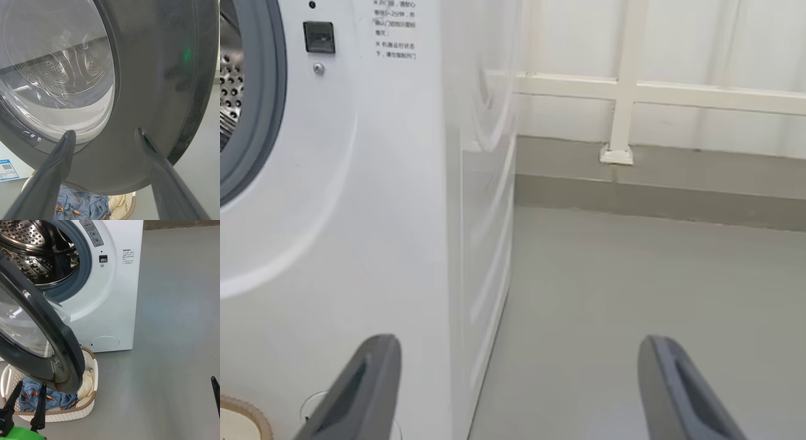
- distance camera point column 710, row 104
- It's roughly 4.0ft from the lens.
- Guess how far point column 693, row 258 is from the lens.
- Around 3.6ft.
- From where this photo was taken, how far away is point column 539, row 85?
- It's about 4.0ft away.
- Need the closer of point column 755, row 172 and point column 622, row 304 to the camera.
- Closer: point column 622, row 304
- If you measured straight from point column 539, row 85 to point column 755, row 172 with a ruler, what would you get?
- Approximately 1.7ft.
